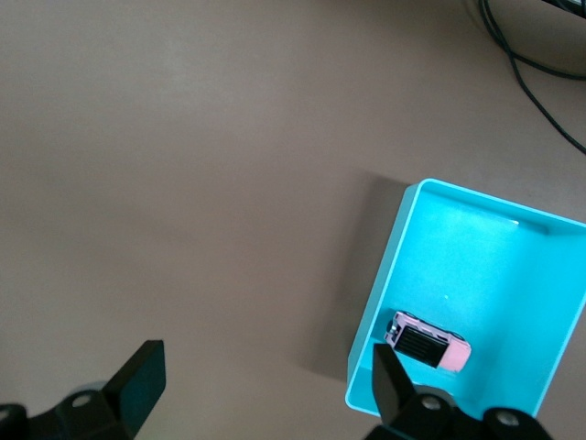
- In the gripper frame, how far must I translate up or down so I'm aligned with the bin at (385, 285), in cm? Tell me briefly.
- Move 5.7 cm down.
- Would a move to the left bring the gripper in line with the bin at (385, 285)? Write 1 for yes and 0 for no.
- 0
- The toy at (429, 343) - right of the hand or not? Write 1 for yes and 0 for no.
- 1
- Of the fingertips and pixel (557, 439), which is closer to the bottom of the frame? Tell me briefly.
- Pixel (557, 439) is closer to the bottom edge than the fingertips.
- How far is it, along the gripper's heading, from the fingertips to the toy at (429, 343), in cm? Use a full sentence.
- Measured along the approach axis, the fingertips are short of the toy at (429, 343) by 33.1 cm.
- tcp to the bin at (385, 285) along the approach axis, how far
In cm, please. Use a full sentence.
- To be level with the bin at (385, 285), the gripper must still advance 28.9 cm.
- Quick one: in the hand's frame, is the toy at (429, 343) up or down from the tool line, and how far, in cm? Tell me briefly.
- The gripper should go 15.7 cm down.
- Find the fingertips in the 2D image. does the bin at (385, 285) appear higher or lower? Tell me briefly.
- The bin at (385, 285) is higher in the 2D image.
